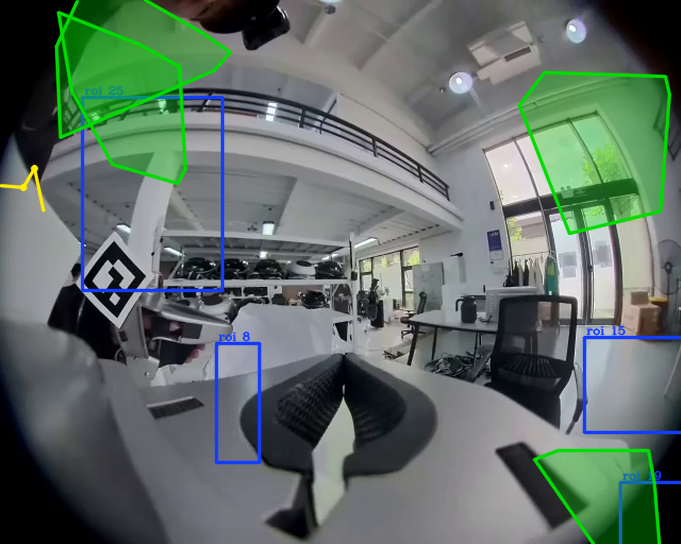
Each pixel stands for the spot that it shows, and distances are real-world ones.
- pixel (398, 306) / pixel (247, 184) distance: 688 cm
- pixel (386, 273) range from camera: 752 cm
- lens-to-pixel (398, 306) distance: 689 cm
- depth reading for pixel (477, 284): 398 cm
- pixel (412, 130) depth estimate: 402 cm
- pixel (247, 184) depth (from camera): 248 cm
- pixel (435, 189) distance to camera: 432 cm
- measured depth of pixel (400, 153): 341 cm
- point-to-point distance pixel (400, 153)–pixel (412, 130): 191 cm
